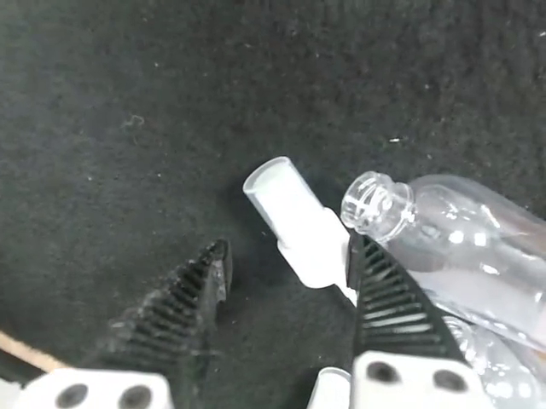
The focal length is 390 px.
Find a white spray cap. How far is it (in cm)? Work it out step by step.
Location: (290, 213)
Opposite edges: (280, 252), (336, 216)
Size in pixels = √((336 − 280)² + (252 − 216)²) = 67 px
True size ≈ 2.3 cm
Depth = focal length × true size / size in pixels = 390 × 2.3 / 67 = 13.4 cm
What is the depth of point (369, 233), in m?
0.127
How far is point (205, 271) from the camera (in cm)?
11.5
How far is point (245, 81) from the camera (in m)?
0.119
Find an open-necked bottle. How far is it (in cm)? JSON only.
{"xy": [452, 247], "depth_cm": 12.7}
